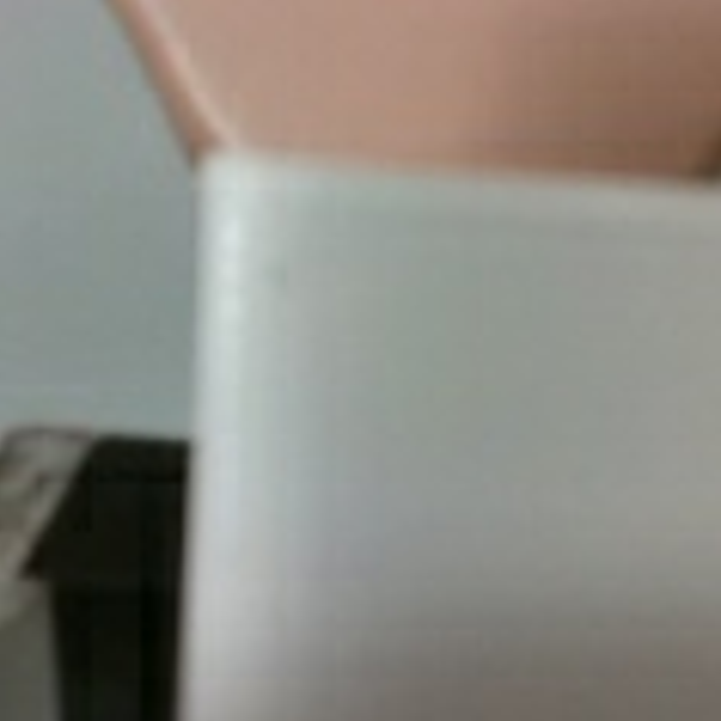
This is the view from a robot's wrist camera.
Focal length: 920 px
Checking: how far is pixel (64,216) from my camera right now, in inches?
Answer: 10.5 inches
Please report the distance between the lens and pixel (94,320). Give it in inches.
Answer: 10.9 inches
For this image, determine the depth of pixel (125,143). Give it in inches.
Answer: 10.1 inches
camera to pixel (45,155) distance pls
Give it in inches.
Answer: 10.3 inches
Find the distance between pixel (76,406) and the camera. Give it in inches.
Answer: 11.0 inches
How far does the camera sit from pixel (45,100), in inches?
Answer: 10.1 inches
